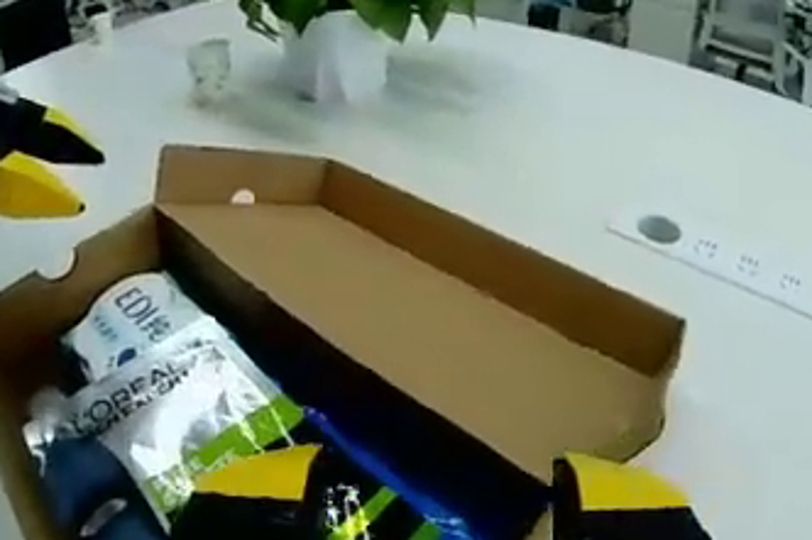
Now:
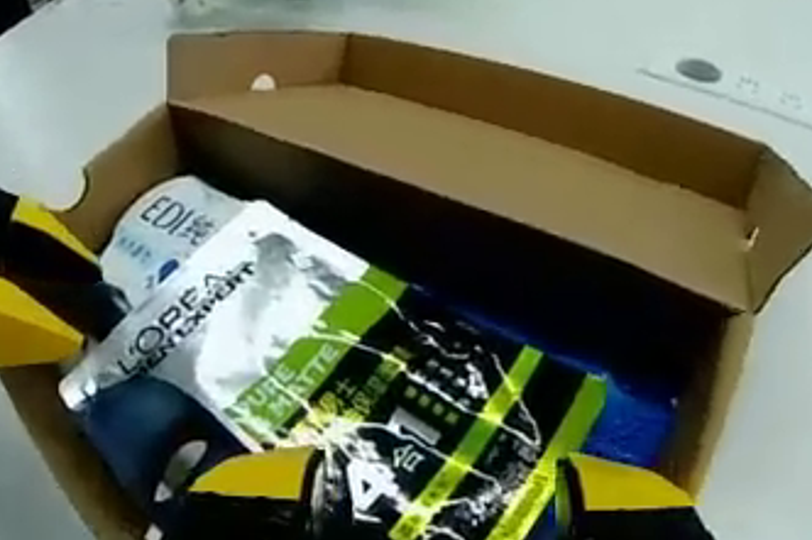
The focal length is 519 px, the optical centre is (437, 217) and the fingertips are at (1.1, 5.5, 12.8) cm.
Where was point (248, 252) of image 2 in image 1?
[190, 359]
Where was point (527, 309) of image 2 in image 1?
[402, 450]
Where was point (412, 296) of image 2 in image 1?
[305, 427]
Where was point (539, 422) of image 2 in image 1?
out of view
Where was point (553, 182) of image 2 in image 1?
[464, 340]
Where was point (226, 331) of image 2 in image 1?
[159, 419]
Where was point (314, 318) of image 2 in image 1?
[227, 426]
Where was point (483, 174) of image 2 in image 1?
[397, 327]
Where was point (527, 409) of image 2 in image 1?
[369, 537]
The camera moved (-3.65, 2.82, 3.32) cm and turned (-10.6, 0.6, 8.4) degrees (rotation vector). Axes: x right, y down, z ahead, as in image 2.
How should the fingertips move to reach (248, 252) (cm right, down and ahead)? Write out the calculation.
Same point in image 1: (190, 359)
Lens distortion: too large to triangulate
Depth ≈ 19.4 cm
Right of the camera ≈ -7.4 cm
Down from the camera ≈ 1.4 cm
Offset = (right, down, depth) − fingertips = (-7.4, 1.4, 19.4) − (1.1, 5.5, 12.8) = (-8.5, -4.1, 6.6) cm
Would the fingertips close on that exact spot? no
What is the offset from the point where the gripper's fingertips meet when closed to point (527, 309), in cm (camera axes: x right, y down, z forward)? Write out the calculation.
Same point in image 1: (402, 450)
Lens distortion: significant, but it mostly cancels in the depth
Without the rotation = (402, 450) rotated by (10.6, -0.6, -8.4) degrees = (424, 345)
Parallax in x = 424 − 527 = -103 px
Pixels from centre = 424 − 437 = -13 px
Depth = (focal length × move right − pixels from centre × move ahead) ÷ parallax = (519 × (-3.65) − (-13) × 3.32) ÷ (-103) = (-1894.35 − (-43.16)) ÷ (-103) = -1851.19 ÷ (-103) = 18.0 cm
Right of the camera = (x − centre x) × depth ÷ focal length = (527 − 437) × 18.0 ÷ 519 = 3.1 cm
Down from the camera = (y − centre y) × depth ÷ focal length = (309 − 217) × 18.0 ÷ 519 = 3.2 cm
Offset = (right, down, depth) − fingertips = (3.1, 3.2, 18.0) − (1.1, 5.5, 12.8) = (2.0, -2.3, 5.2) cm
Would the fingertips close on that exact spot? no
